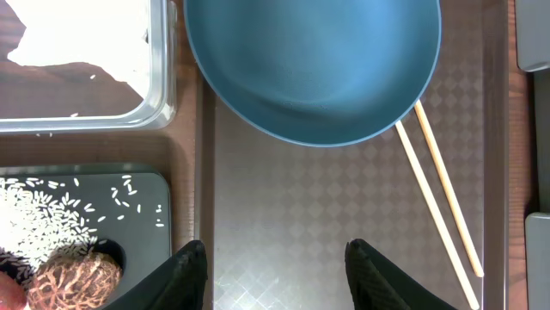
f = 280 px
### teleop check: sideways distance from claw to the blue plate @ (x=318, y=65)?
right by 3.9 centimetres

### Guess how far the blue plate @ (x=318, y=65) is from the lens.
roughly 25.8 centimetres

### Going by the picture from the wrist, should the gripper shift up or shift down to point at the blue plate @ (x=318, y=65)?
up

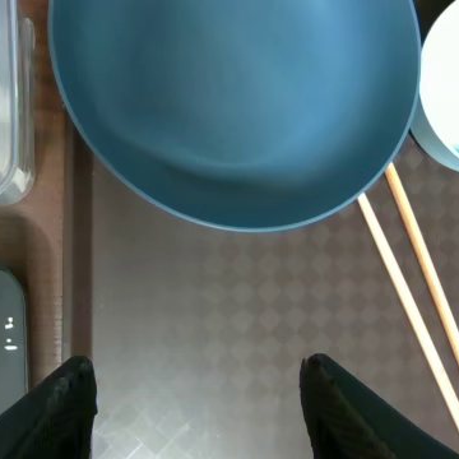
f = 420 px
### teleop check: sideways distance from claw to the blue plate @ (x=240, y=100)?
right by 2.6 centimetres

### Guess how far the blue plate @ (x=240, y=100) is from the lens.
roughly 26.3 centimetres

### Going by the picture from the wrist, should the gripper shift up or shift down to point at the blue plate @ (x=240, y=100)?
up

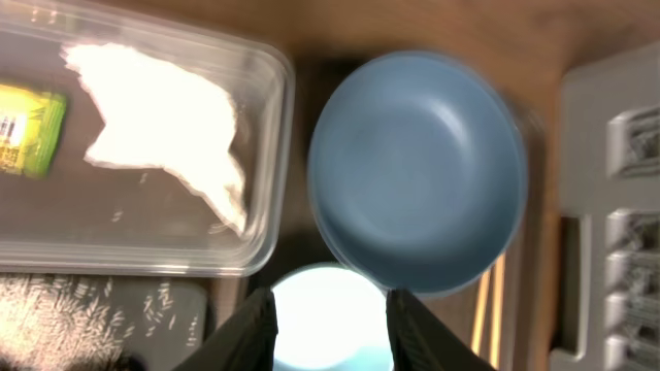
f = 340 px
### teleop check: sideways distance from claw to the blue plate @ (x=418, y=171)?
right by 8.3 centimetres

### Guess how far the blue plate @ (x=418, y=171) is from the lens.
roughly 32.5 centimetres

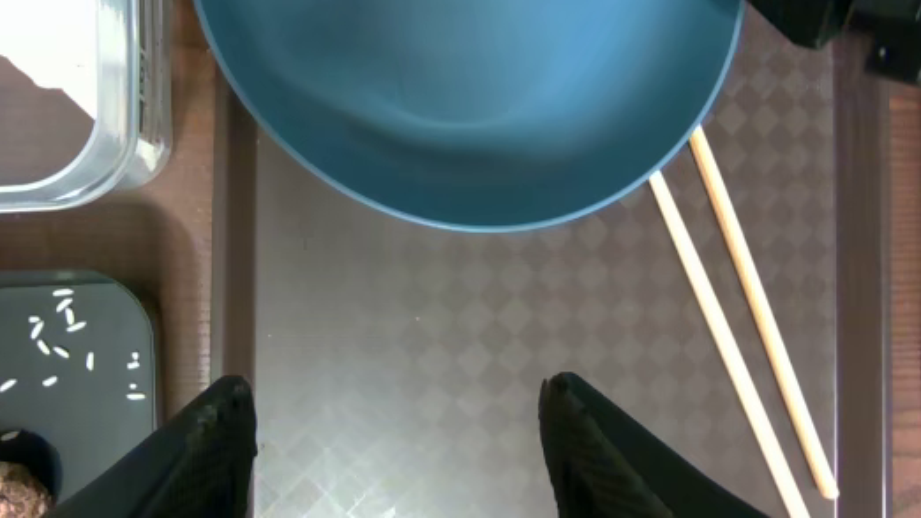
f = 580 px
### teleop check: sideways distance from claw to the blue plate @ (x=471, y=36)?
right by 3.1 centimetres

### Guess how far the blue plate @ (x=471, y=36) is from the lens.
roughly 24.5 centimetres

